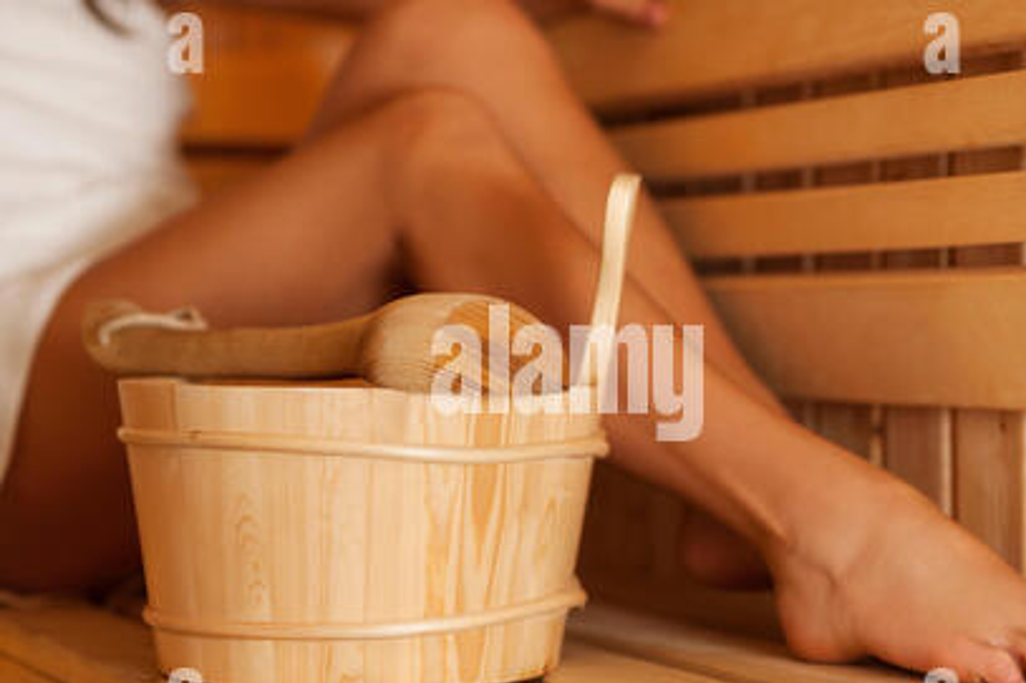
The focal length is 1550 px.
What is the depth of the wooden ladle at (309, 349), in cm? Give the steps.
Opposite edges: (85, 341), (513, 341)
True size ≈ 26.3 cm
Size in pixels = 513 − 85 = 428 px
Depth = focal length × true size ÷ size in pixels = 1550 × 26.3 ÷ 428 = 95.2 cm
